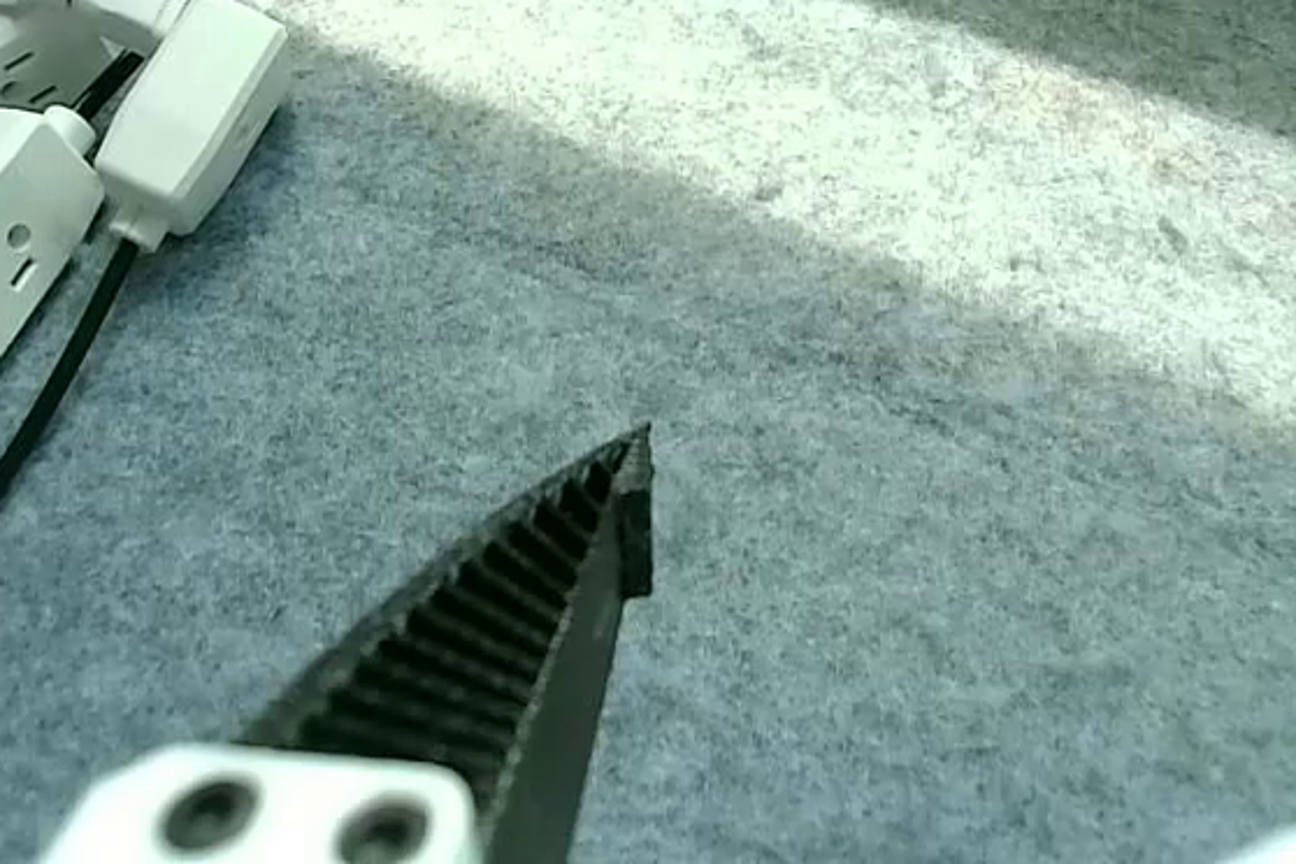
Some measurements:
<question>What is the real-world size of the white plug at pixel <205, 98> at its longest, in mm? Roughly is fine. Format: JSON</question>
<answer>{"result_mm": 54}</answer>
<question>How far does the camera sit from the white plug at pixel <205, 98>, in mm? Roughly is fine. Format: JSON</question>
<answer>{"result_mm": 218}</answer>
